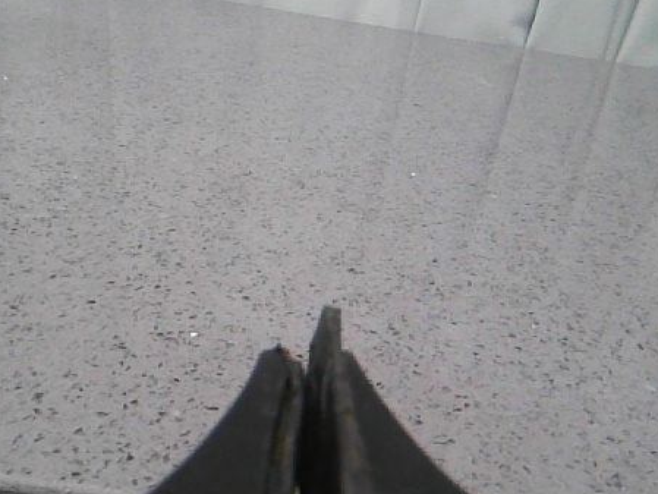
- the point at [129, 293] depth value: 10.1 inches
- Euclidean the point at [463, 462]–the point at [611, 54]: 25.8 inches
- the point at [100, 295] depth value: 10.0 inches
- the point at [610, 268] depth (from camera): 13.0 inches
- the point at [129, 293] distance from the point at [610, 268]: 8.4 inches
